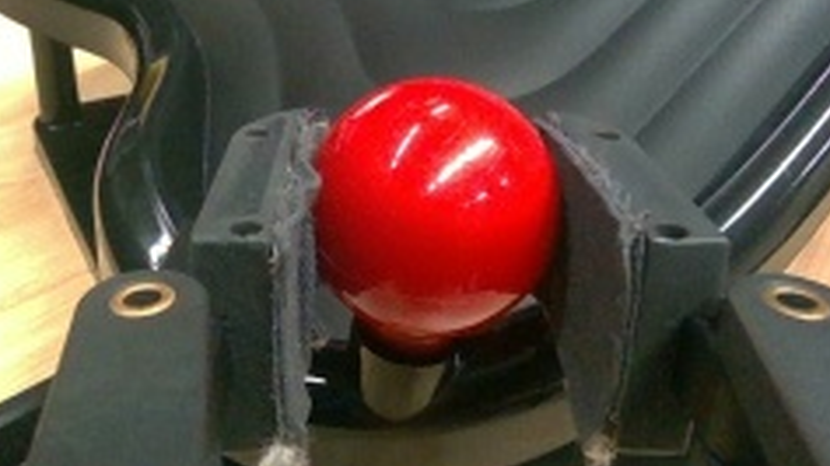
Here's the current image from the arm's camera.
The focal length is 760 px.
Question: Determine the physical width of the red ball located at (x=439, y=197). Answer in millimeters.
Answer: 31 mm

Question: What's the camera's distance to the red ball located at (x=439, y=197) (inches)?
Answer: 3.3 in

